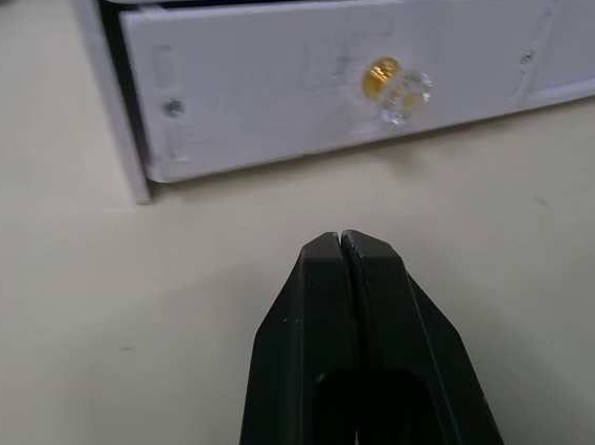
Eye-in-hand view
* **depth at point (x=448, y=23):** 5.1 inches.
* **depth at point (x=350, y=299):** 2.7 inches.
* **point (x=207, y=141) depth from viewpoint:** 4.9 inches.
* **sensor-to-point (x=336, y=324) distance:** 2.5 inches.
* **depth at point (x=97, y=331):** 4.0 inches.
